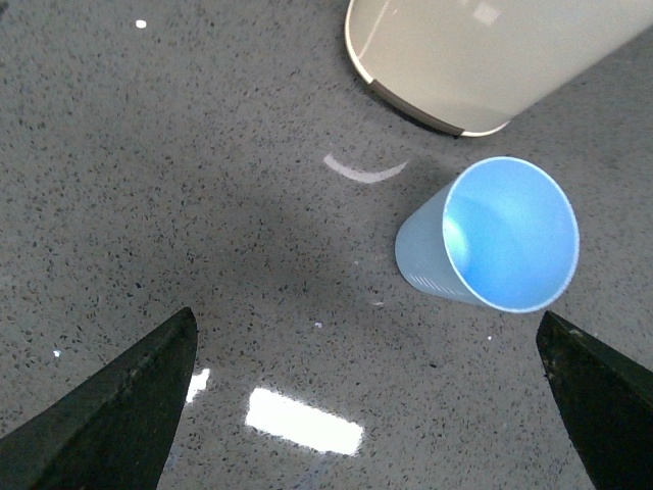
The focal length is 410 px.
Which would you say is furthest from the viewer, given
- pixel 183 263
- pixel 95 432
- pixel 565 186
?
pixel 565 186

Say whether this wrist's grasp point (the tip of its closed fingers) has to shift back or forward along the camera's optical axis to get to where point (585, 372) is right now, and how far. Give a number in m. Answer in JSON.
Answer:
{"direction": "back", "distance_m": 0.017}

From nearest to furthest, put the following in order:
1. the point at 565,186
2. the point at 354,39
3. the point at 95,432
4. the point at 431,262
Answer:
the point at 95,432 < the point at 431,262 < the point at 354,39 < the point at 565,186

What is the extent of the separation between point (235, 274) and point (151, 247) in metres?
0.049

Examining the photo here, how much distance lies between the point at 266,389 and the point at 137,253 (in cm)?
10.7

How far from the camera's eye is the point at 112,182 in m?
0.231

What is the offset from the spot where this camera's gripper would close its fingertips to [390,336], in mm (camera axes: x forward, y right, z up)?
(159, 31, -36)

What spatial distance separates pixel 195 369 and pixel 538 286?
190mm

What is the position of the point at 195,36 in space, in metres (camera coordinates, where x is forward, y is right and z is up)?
(0.258, -0.083, 0.137)

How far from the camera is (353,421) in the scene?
0.802 ft

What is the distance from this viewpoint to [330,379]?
24.6 cm

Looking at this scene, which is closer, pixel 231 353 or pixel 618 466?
pixel 618 466

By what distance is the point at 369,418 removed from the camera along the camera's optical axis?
0.811ft

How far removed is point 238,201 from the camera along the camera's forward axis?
24.8cm

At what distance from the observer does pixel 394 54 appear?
23.5 centimetres

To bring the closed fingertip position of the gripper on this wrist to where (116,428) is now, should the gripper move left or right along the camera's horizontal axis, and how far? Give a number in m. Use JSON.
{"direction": "left", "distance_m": 0.046}

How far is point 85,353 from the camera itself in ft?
0.700

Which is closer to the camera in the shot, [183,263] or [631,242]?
[183,263]

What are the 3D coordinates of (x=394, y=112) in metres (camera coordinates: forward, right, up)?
(0.288, 0.048, 0.098)

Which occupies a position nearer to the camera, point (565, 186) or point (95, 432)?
point (95, 432)

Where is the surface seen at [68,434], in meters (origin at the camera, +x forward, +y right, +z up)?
(0.061, -0.039, -0.028)

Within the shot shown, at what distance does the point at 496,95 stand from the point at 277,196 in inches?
5.64

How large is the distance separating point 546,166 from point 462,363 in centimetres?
16.9

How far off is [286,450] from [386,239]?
14.2 cm

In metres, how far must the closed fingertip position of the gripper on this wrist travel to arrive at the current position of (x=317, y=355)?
0.152

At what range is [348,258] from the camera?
0.262 metres

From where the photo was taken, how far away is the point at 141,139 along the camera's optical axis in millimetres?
239
